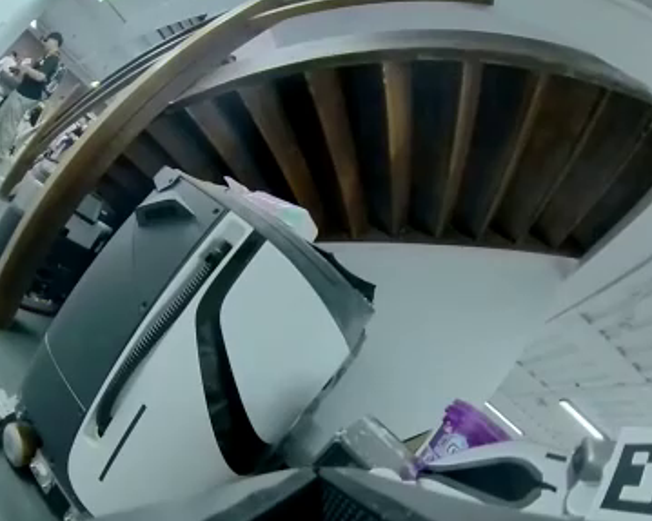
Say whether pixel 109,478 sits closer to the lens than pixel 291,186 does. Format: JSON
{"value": true}
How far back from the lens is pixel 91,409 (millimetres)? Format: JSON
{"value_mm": 415}
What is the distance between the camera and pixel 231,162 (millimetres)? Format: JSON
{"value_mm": 1458}
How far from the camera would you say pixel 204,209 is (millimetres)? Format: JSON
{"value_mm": 581}
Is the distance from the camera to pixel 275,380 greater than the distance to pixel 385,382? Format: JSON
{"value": false}
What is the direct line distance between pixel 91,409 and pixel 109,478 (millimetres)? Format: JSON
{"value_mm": 161}
